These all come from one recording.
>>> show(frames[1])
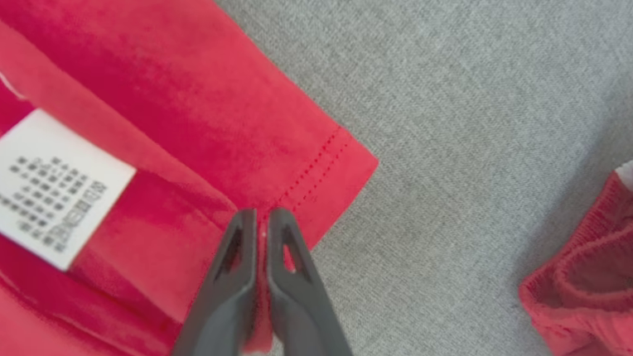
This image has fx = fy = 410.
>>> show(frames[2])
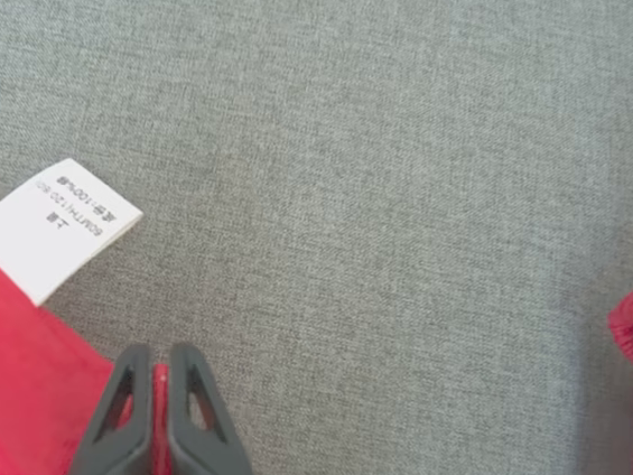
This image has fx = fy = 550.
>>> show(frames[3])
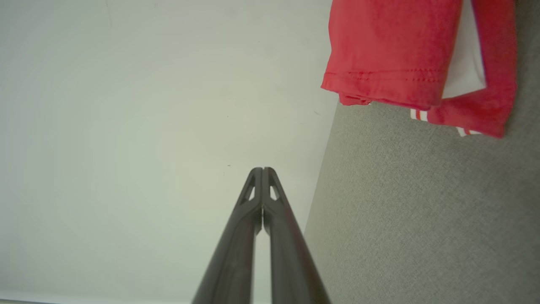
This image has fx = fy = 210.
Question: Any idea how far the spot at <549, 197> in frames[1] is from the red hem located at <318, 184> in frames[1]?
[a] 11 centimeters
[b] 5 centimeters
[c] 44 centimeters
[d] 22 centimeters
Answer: a

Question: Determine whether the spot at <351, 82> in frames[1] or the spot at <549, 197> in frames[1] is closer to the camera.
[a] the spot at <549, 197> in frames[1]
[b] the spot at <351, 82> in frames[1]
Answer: b

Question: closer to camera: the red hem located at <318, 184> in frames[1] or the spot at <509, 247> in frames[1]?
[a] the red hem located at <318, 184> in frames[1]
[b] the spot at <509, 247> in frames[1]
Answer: a

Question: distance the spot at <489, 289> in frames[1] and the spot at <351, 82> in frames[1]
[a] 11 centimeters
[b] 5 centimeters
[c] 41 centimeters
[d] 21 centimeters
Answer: a

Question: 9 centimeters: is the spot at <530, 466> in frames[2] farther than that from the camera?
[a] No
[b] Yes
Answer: b

